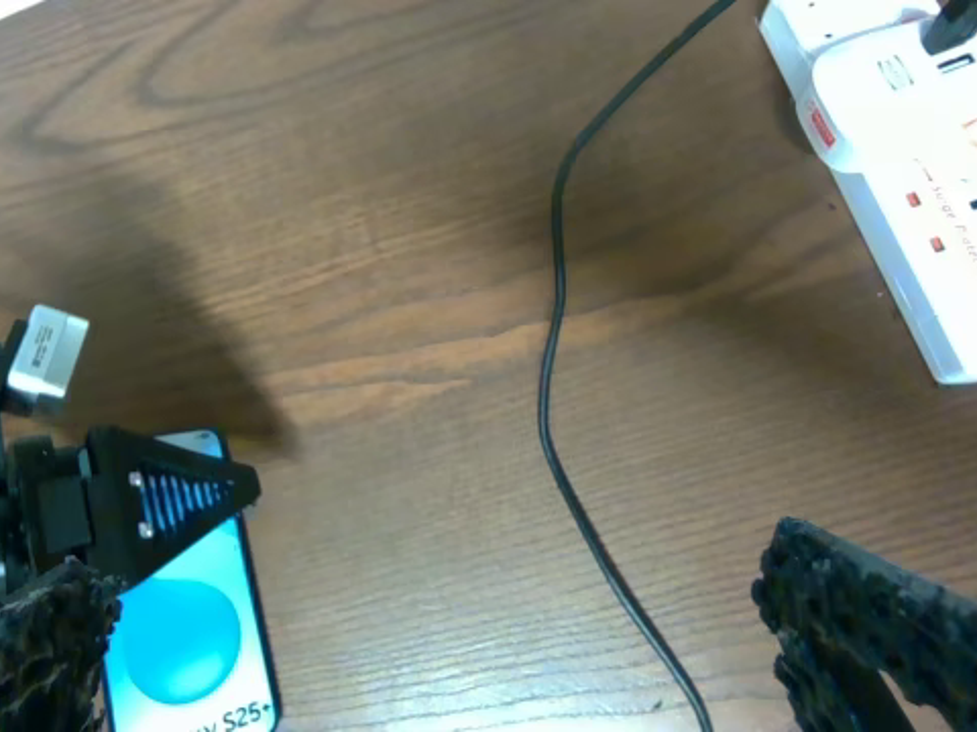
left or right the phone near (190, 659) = left
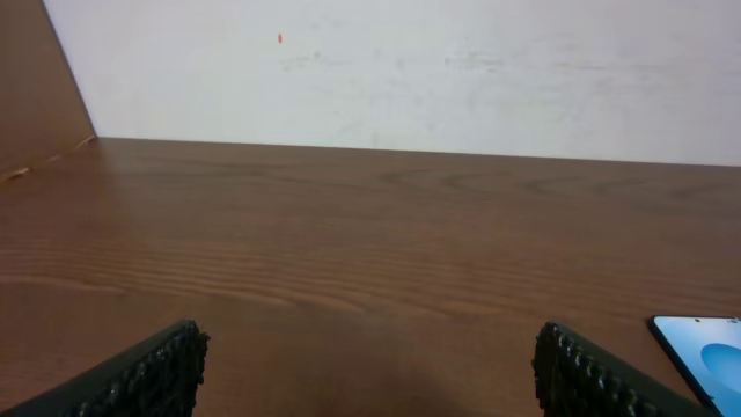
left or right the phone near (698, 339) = right
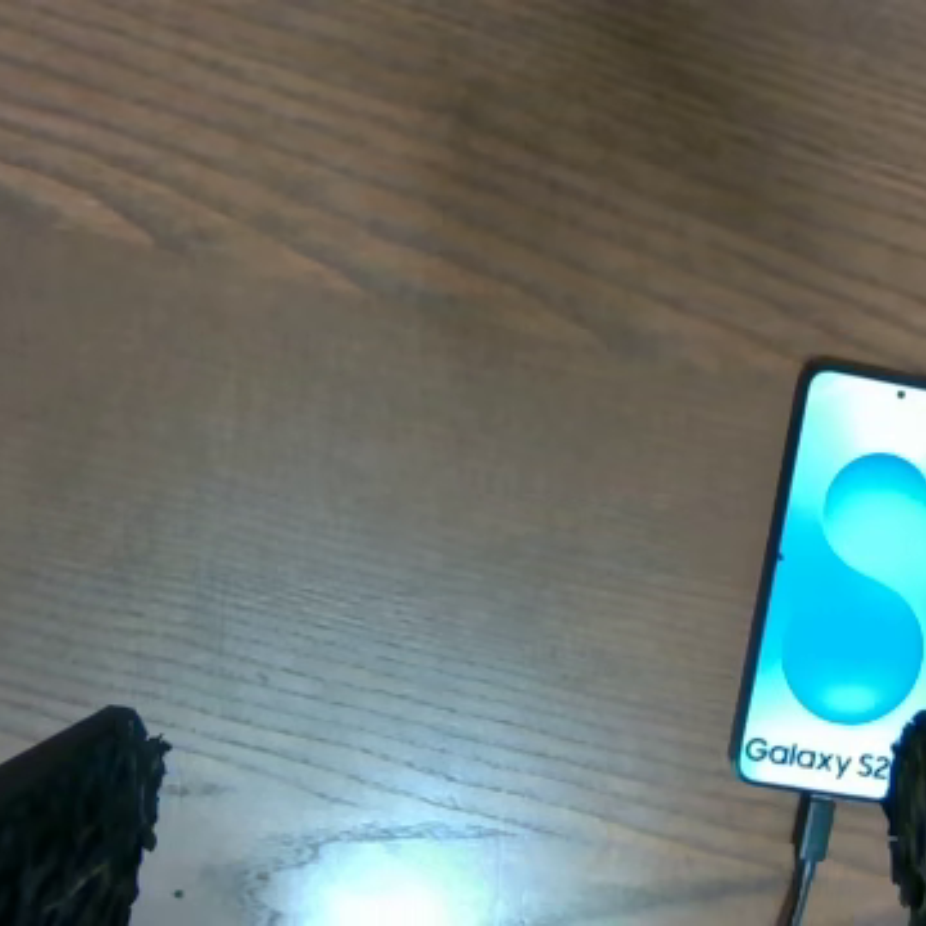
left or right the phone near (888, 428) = right
